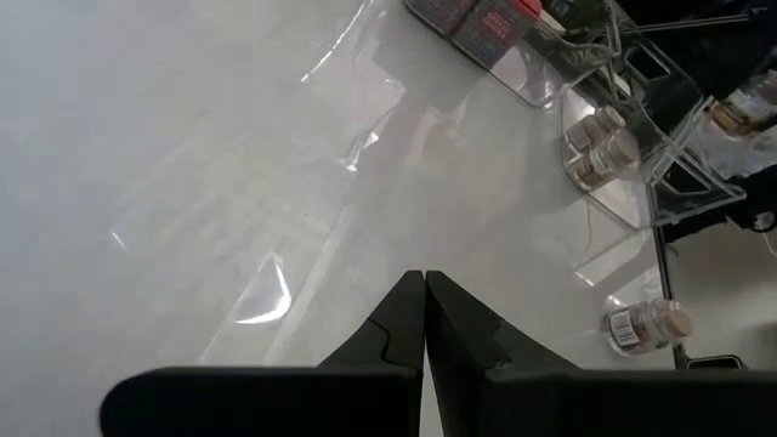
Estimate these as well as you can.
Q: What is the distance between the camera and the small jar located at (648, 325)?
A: around 33.2 centimetres
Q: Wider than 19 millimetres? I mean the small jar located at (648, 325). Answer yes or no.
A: yes
